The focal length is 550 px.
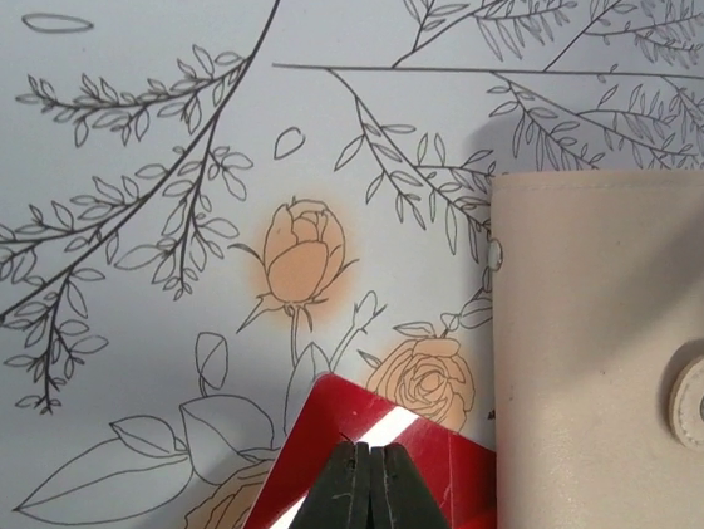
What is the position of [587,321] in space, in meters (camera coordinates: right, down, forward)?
(0.048, 0.011, 0.109)

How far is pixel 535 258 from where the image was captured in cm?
10.6

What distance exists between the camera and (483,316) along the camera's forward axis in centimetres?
11.9

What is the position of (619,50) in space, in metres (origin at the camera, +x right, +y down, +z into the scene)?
(0.067, -0.053, 0.134)

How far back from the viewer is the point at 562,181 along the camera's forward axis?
0.106 meters

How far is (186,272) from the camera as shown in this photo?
91mm

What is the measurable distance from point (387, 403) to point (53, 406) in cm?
5.9

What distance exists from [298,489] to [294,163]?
61 millimetres

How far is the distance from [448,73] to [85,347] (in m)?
0.085

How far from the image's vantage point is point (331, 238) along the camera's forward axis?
102 mm

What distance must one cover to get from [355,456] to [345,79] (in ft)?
0.220

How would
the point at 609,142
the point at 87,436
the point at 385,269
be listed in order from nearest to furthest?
1. the point at 87,436
2. the point at 385,269
3. the point at 609,142

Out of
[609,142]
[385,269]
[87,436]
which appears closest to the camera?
[87,436]

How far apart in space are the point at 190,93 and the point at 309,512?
0.067 m

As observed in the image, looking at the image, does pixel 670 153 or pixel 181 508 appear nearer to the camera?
pixel 181 508

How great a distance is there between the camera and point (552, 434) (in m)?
0.107

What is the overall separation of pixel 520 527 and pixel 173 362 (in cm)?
7.8

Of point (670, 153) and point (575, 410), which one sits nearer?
point (575, 410)

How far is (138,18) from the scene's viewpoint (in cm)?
8.7

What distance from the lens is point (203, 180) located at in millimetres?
92

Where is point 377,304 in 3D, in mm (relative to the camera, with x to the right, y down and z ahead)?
(5, 8, 107)

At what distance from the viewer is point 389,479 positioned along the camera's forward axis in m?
0.075
